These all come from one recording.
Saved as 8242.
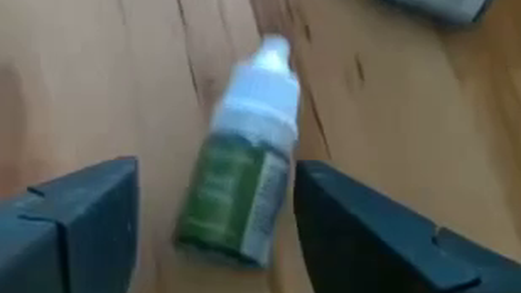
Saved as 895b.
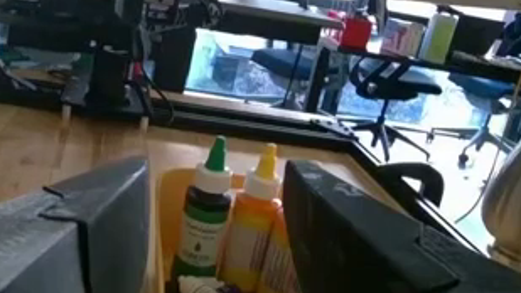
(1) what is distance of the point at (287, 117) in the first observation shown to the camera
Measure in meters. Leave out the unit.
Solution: 0.109
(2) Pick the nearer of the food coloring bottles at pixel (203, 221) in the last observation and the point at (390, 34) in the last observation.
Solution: food coloring bottles at pixel (203, 221) in the last observation
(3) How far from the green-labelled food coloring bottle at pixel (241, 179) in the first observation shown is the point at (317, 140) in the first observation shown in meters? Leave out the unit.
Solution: 0.031
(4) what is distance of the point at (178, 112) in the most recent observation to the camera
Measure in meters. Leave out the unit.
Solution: 0.797
